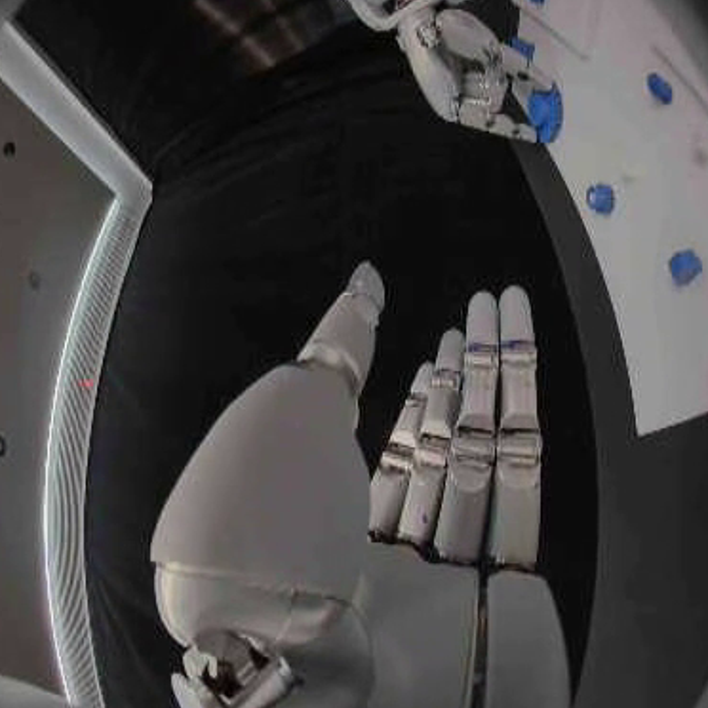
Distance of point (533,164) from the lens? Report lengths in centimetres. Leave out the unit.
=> 26
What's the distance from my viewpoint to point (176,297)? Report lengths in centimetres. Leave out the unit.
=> 83
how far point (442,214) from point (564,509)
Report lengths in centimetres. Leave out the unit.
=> 66
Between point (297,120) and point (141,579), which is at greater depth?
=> point (297,120)
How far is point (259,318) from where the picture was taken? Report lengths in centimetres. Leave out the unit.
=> 72
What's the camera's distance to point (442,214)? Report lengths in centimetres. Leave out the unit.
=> 70
